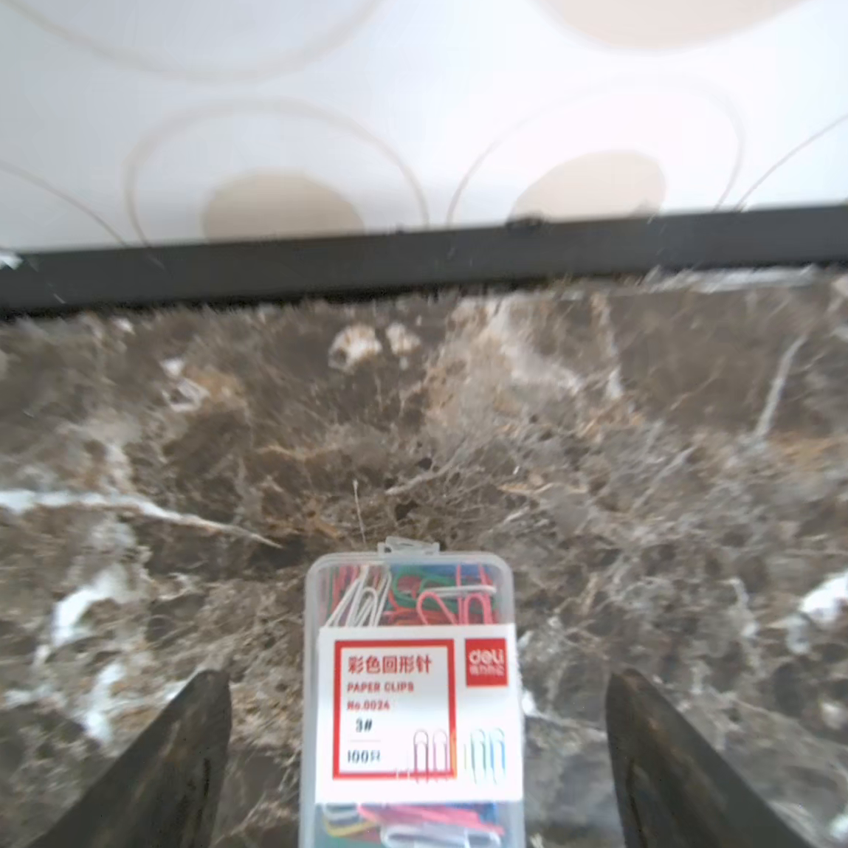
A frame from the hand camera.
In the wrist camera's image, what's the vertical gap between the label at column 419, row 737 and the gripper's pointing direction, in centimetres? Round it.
down by 3
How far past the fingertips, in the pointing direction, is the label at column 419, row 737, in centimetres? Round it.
1
